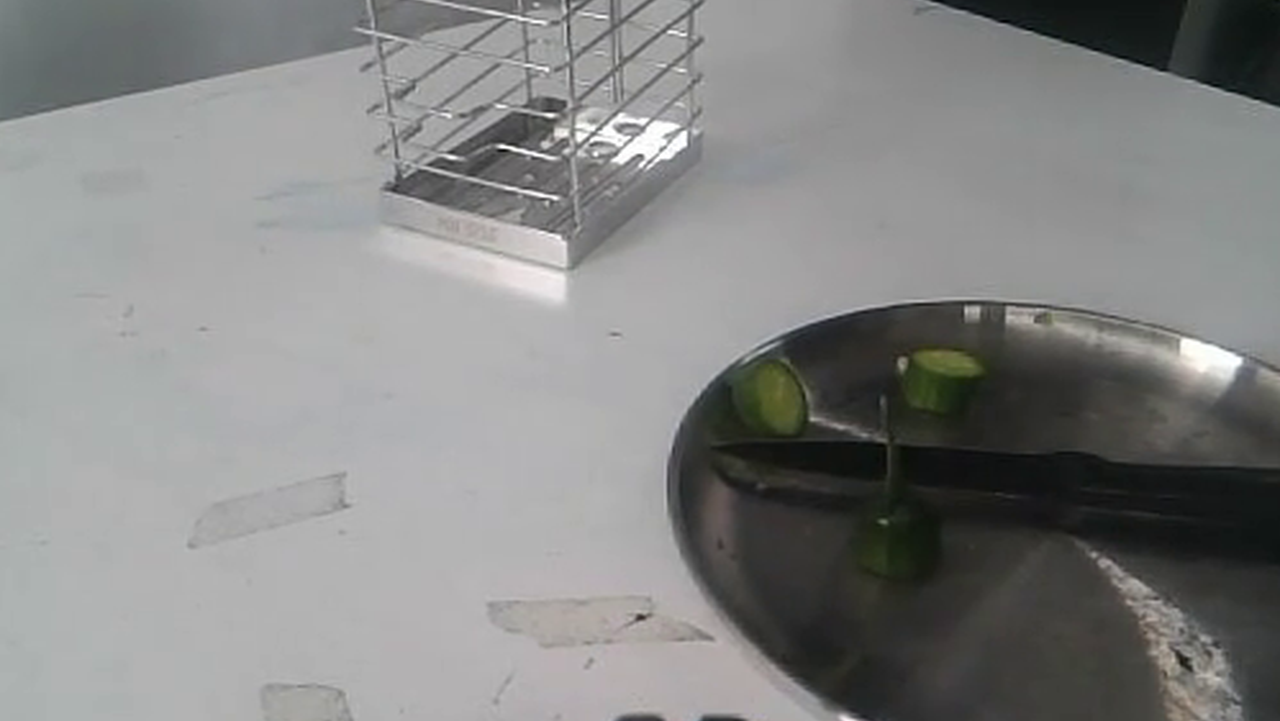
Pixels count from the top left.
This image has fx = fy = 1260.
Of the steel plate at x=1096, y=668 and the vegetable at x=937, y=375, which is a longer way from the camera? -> vegetable
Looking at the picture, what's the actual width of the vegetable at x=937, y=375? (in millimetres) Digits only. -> 28
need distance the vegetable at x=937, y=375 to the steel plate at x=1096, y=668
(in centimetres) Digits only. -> 14
